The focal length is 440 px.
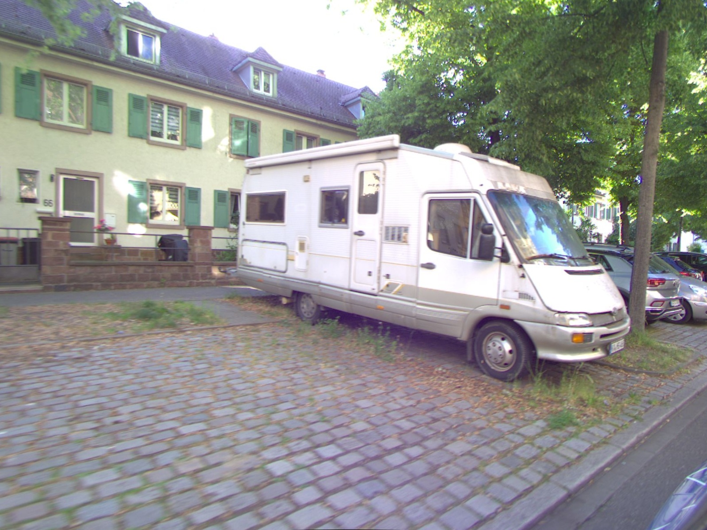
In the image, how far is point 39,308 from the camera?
677 cm

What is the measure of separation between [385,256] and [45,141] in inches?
477

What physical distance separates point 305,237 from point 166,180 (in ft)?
32.2

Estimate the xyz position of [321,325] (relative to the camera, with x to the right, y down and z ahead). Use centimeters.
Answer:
(-54, 98, 732)

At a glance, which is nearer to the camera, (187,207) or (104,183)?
(104,183)

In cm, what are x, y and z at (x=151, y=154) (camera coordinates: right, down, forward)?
(-684, -359, 1475)

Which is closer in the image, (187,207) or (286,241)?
(286,241)

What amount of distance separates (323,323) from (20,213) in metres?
10.6

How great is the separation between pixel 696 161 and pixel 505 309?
17309 mm

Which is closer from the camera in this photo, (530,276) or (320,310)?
(530,276)

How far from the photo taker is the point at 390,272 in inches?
237

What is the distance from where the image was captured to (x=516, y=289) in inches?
190

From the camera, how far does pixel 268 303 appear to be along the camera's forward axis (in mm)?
8833

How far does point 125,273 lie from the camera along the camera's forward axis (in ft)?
35.0

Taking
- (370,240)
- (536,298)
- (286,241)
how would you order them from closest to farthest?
(536,298), (370,240), (286,241)

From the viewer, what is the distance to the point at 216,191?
16232mm

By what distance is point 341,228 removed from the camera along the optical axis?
22.2 feet

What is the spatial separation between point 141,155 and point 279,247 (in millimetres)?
9268

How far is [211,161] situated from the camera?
1611 cm

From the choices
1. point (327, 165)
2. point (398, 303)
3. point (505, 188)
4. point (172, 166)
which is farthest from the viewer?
point (172, 166)

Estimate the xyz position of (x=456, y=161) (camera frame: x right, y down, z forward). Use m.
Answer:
(1.25, -1.21, 5.31)

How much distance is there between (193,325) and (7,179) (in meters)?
9.61

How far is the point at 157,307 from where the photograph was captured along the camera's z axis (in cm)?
751
